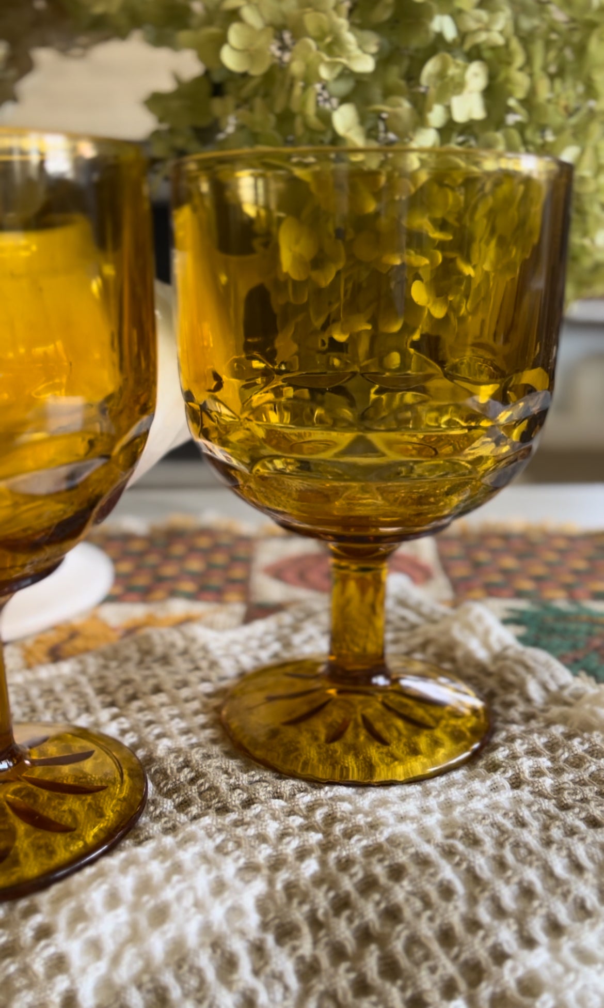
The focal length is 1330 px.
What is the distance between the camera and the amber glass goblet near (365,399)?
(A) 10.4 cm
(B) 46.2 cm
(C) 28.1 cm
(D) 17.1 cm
C
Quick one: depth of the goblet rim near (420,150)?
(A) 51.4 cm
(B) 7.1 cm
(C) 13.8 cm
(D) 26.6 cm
D
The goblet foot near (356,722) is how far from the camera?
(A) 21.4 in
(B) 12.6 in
B
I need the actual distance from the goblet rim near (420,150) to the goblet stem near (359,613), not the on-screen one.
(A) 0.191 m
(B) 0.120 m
B
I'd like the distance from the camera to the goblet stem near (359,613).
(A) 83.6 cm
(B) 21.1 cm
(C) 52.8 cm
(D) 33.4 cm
D
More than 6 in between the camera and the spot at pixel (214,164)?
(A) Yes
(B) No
A
